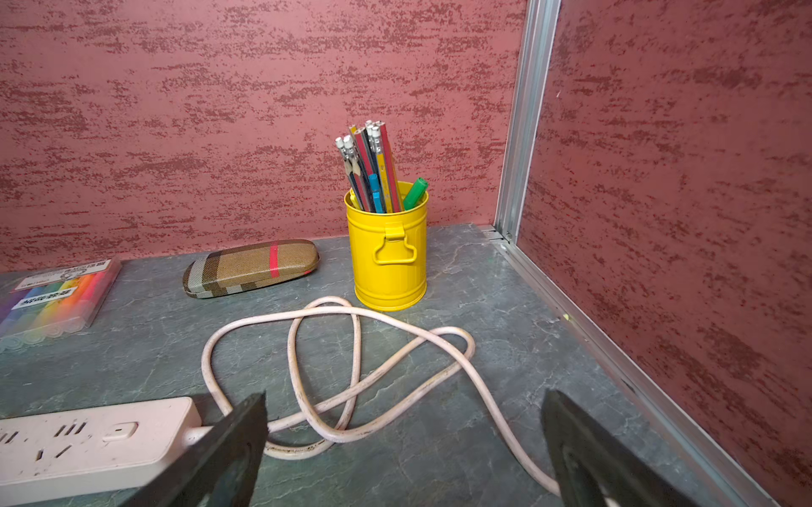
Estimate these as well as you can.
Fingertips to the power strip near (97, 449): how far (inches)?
9.0
